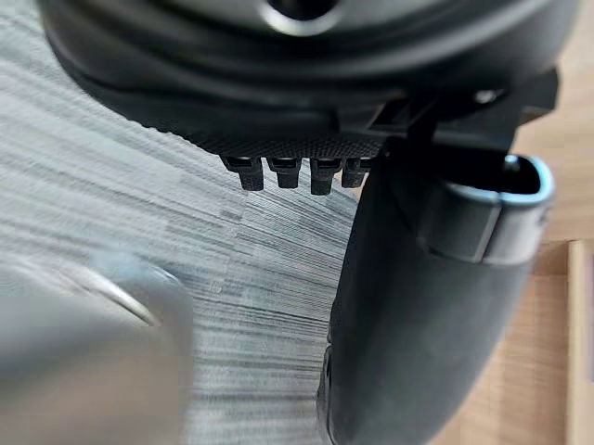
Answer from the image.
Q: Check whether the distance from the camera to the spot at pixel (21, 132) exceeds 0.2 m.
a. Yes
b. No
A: a.
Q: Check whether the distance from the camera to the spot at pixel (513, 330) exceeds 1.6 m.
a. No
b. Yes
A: a.
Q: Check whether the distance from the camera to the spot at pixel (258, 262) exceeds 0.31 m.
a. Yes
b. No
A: a.
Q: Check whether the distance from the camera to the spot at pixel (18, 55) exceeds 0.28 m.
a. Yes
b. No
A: a.
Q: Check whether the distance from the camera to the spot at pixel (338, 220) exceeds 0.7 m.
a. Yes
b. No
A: a.
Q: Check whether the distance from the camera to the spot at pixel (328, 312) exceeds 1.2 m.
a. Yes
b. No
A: b.
